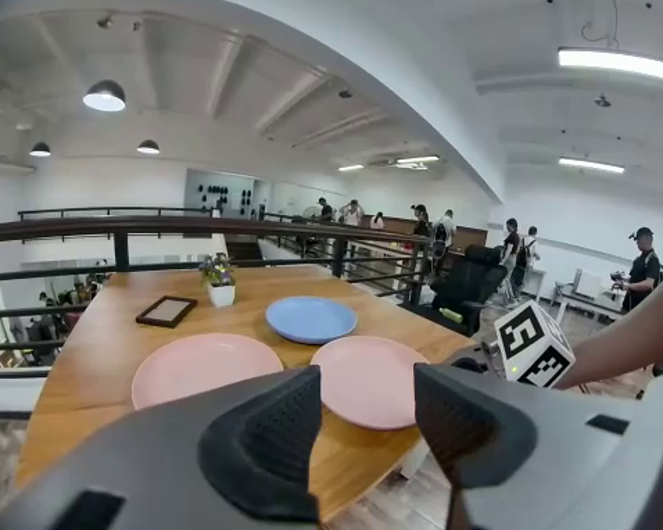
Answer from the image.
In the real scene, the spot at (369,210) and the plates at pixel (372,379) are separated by 6.1 m, point to point.
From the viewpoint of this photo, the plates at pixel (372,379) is 0.4 m away.
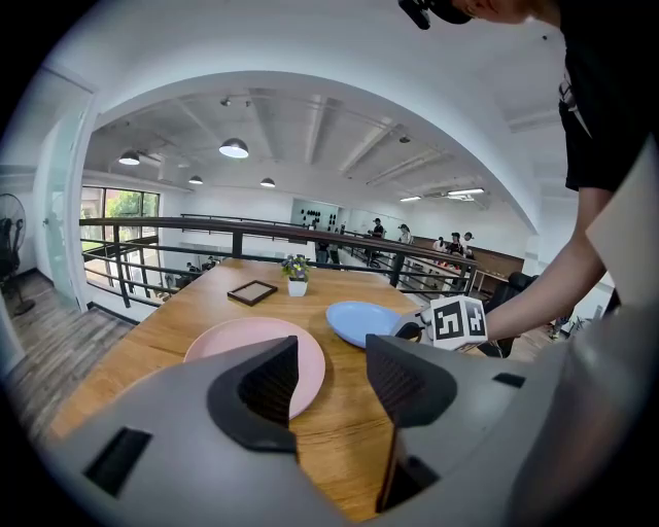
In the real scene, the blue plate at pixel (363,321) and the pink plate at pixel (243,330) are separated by 0.3 m, point to point.
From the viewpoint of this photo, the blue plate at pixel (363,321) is 0.5 m away.
